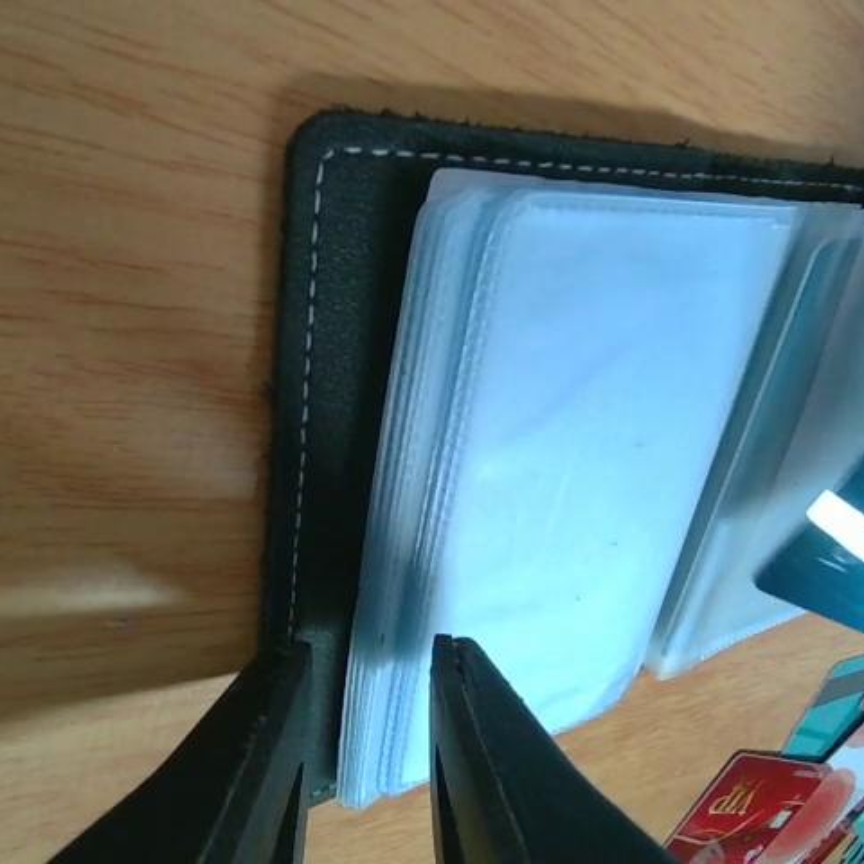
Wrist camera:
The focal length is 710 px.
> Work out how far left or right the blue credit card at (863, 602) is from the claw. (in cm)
Right 9 cm
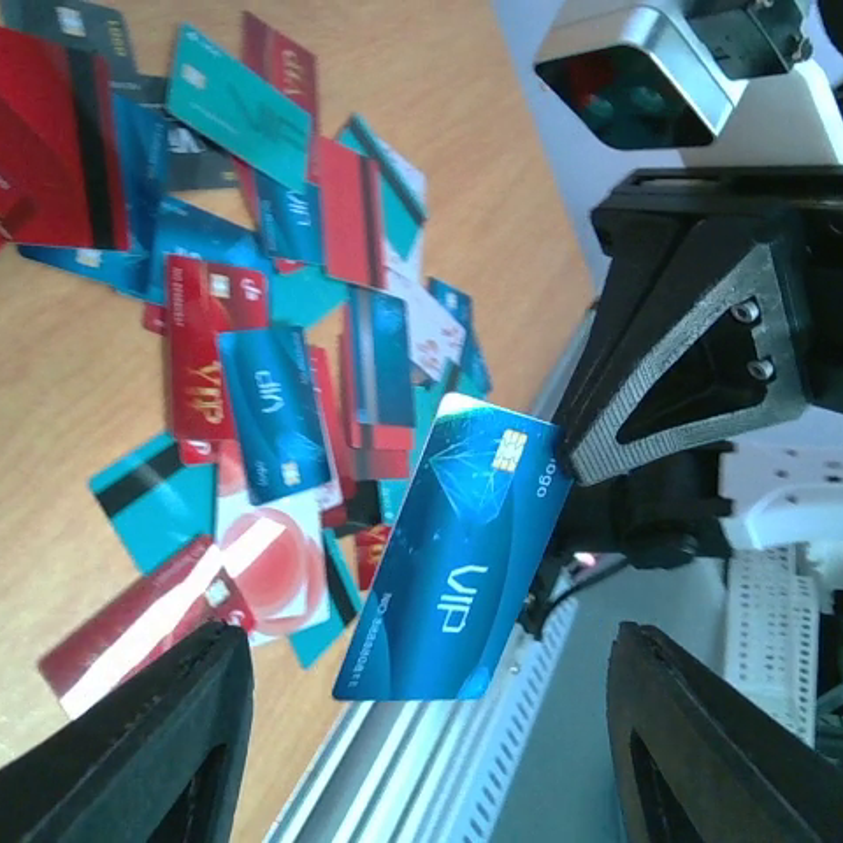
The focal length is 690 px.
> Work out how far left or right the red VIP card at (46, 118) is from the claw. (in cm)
Left 16 cm
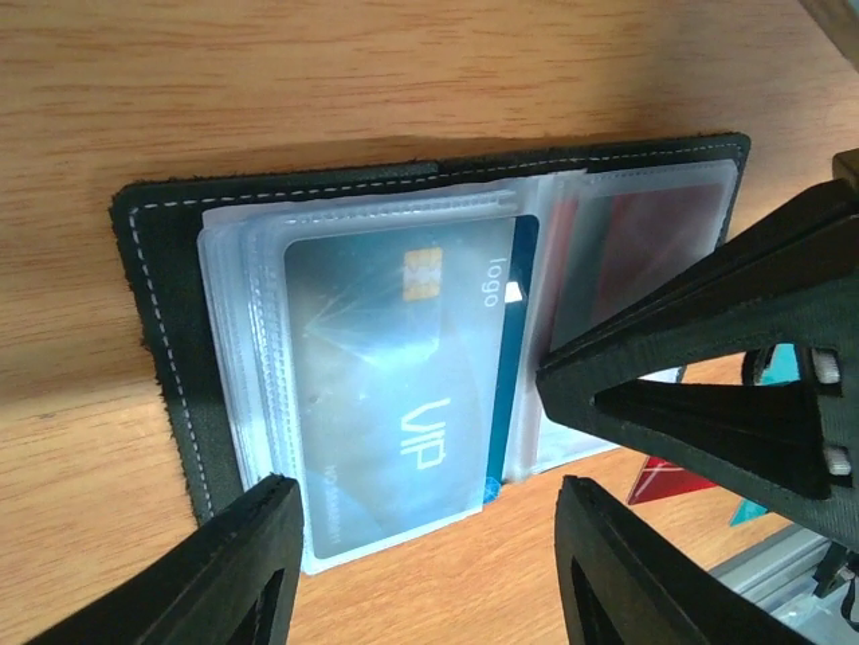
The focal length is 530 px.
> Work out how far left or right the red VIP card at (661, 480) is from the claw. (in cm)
Right 10 cm
